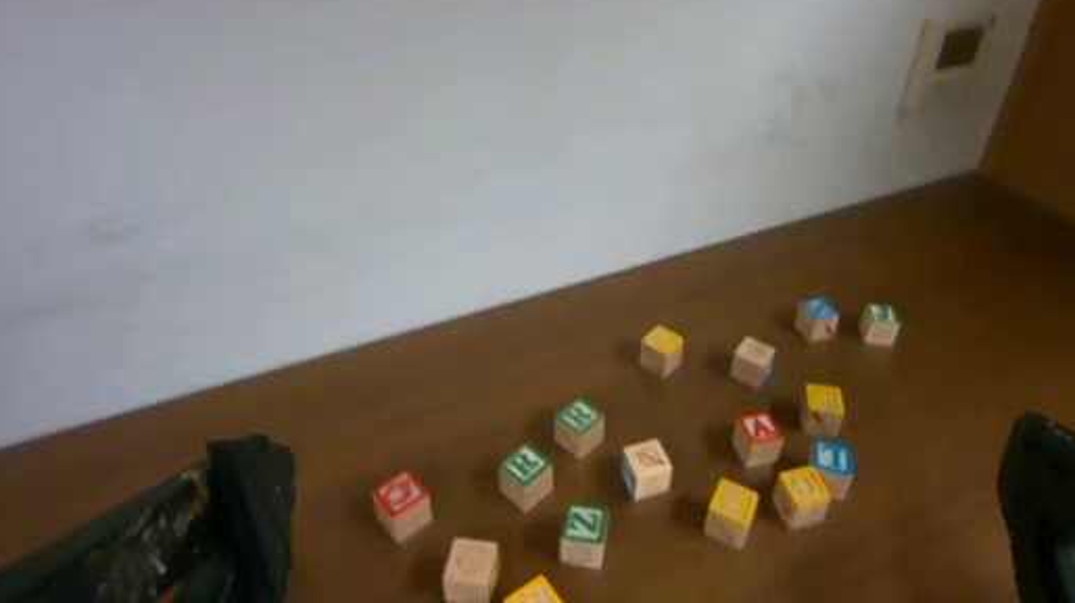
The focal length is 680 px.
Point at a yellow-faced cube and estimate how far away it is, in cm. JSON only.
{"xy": [802, 497], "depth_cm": 51.6}
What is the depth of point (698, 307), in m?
0.750
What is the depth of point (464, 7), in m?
0.552
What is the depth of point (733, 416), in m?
0.621
